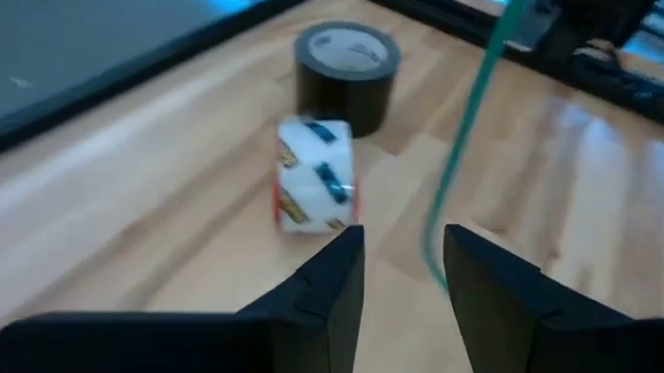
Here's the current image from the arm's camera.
(1) Grasp planning: width of the white roll @ (316, 198)? [cm] Digits only.
Solution: 5.0
(2) Compute the norm of the vector from the black roll @ (347, 54) to the white roll @ (316, 198). [cm] Digits only.
Solution: 18.6
(3) how long is the white roll @ (316, 198)
[cm] Digits only.
Solution: 7.9
